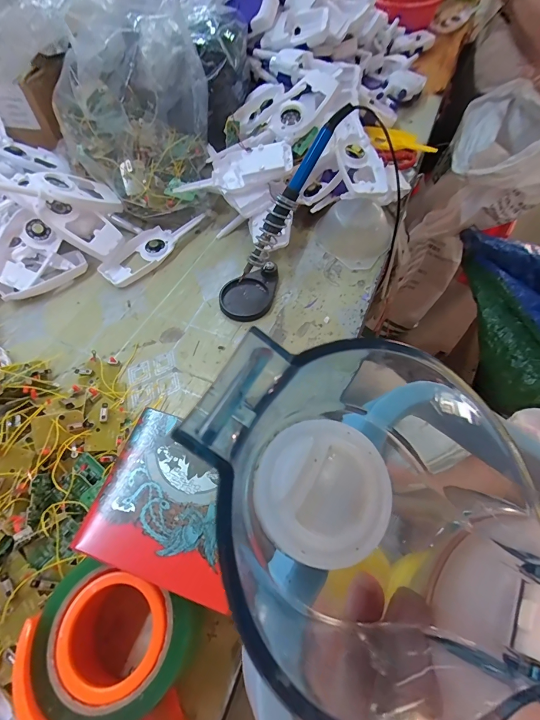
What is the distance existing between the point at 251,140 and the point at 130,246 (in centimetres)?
22.7

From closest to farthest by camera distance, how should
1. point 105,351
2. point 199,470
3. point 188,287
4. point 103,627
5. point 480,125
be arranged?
point 199,470, point 103,627, point 105,351, point 188,287, point 480,125

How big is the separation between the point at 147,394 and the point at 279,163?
335mm

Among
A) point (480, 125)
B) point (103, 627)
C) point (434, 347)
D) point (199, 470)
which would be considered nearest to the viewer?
point (199, 470)

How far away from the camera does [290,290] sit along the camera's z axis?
460mm

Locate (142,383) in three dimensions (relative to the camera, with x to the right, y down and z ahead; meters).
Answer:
(-0.145, 0.027, 0.396)

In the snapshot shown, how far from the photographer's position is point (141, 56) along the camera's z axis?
19.81 inches

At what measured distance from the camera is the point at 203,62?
0.496 meters

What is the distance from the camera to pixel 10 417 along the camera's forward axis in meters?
0.334

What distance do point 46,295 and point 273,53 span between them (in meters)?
0.525

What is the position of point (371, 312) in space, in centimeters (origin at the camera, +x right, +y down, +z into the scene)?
(21.4, -10.0, 73.5)

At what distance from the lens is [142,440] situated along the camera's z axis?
268 mm

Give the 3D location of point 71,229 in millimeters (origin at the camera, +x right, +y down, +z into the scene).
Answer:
(-259, -171, 455)

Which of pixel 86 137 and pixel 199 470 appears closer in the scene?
pixel 199 470

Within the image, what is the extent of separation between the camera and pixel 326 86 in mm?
487

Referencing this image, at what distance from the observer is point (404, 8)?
0.912 m

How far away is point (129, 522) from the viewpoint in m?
0.239

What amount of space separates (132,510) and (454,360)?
1144mm

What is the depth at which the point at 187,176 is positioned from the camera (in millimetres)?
535

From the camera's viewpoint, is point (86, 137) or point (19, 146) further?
point (19, 146)

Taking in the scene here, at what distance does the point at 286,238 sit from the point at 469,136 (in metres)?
0.572

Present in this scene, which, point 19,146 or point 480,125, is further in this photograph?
point 480,125

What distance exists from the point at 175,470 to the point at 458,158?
2.741 feet
